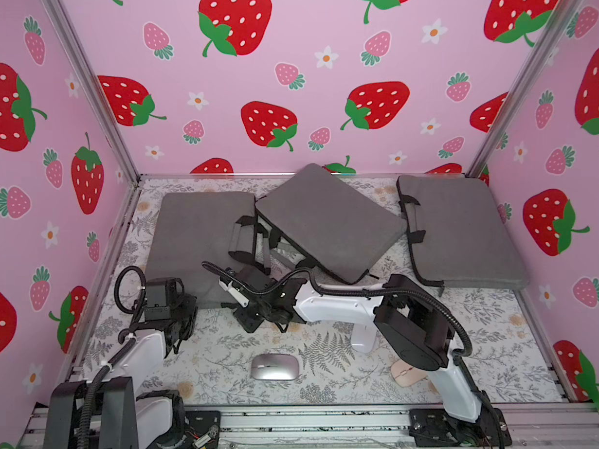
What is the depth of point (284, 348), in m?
0.869
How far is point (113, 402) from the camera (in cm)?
43.4
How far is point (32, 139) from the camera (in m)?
0.775
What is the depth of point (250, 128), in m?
1.126
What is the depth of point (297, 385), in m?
0.817
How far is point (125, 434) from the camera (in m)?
0.425
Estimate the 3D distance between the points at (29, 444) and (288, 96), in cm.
103.5
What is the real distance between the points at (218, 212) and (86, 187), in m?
0.371
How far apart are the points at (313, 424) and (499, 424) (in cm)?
39.6
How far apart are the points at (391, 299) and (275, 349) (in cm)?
41.3
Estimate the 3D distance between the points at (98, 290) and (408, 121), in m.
1.047
